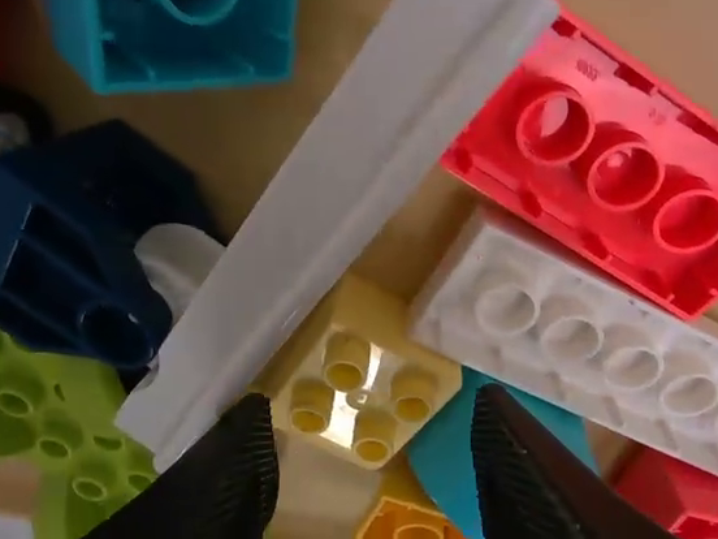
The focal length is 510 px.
sideways offset of the pale yellow brick @ (392,391) from fingertips:
right by 4 millimeters
finger alignment to the red brick @ (626,169):
right by 47 millimeters and up by 42 millimeters
fingertip-to-long white brick @ (567,337) distance:
45 millimeters
tool tip to the pale yellow brick @ (392,391) along axis:
13 millimeters
